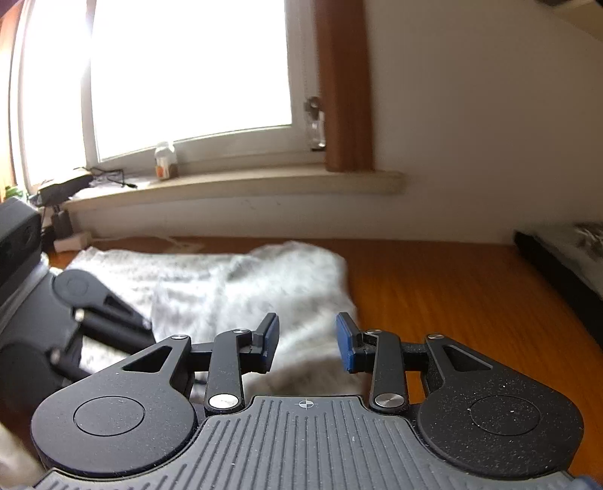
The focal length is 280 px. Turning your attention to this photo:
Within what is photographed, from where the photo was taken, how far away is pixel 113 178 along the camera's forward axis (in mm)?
576

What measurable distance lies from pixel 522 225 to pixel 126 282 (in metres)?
0.628

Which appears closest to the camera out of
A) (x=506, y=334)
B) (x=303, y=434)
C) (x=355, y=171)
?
(x=303, y=434)

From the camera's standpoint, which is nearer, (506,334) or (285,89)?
(506,334)

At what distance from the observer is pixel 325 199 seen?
0.439 m

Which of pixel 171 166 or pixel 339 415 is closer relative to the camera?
pixel 339 415

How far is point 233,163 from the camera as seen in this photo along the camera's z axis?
55.2cm

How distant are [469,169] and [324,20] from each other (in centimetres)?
32.1

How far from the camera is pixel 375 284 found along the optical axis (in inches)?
12.49

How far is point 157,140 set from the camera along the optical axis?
58.5 centimetres

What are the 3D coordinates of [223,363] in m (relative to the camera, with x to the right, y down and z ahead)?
(-0.022, 0.032, 0.072)

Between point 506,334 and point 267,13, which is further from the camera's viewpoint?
point 267,13

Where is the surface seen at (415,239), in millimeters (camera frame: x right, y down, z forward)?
(180, -16, 429)

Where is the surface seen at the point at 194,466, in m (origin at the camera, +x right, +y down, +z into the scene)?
(-0.020, 0.039, 0.037)

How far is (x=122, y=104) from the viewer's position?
564mm

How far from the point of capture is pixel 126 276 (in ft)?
1.136

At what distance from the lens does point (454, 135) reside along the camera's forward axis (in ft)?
1.177

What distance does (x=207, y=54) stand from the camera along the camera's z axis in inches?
19.33

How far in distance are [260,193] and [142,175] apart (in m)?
0.356

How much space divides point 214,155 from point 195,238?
0.612ft

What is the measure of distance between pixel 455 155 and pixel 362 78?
0.596 ft

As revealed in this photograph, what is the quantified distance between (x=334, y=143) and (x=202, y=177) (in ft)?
0.779

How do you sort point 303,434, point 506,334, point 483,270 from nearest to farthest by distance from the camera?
point 303,434 < point 506,334 < point 483,270
